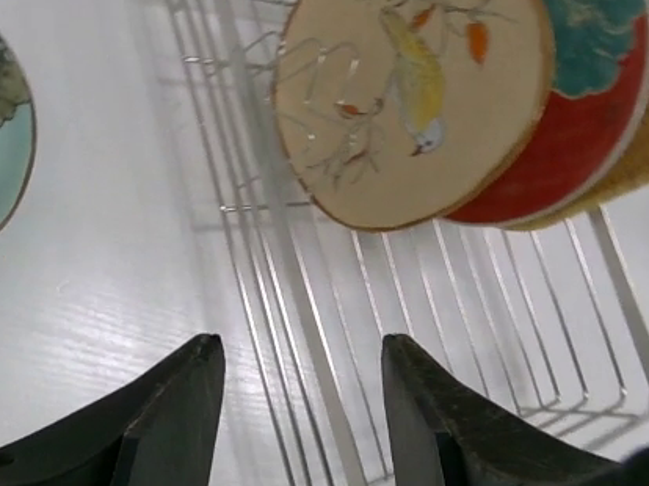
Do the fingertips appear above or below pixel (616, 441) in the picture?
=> above
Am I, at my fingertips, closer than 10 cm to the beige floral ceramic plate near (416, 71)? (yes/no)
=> no
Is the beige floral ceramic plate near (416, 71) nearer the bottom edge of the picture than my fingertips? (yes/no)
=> no
